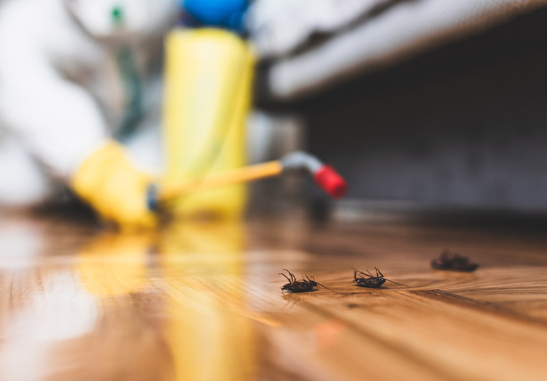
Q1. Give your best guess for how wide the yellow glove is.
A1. The width of the yellow glove is 0.10 m.

